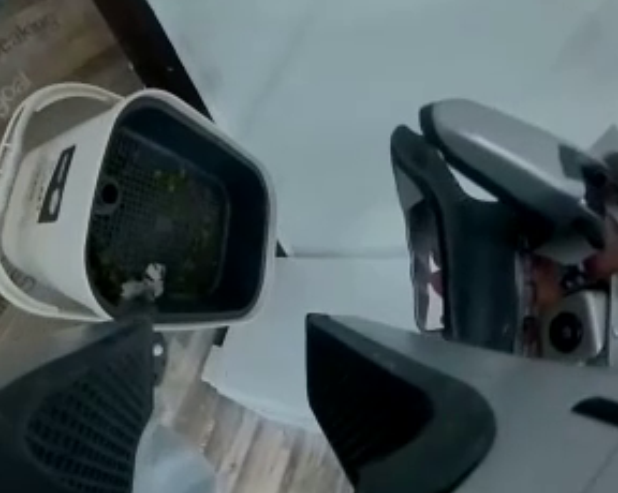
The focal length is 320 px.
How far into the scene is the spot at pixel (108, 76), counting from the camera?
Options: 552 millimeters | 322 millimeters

322 millimeters

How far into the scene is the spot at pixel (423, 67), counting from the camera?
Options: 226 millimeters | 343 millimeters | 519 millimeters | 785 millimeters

343 millimeters

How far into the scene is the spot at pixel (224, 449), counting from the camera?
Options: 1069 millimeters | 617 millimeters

617 millimeters

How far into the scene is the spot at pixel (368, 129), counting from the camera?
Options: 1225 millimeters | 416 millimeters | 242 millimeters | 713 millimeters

416 millimeters

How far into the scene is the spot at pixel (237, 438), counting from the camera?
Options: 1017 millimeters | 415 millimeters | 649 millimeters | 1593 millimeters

649 millimeters

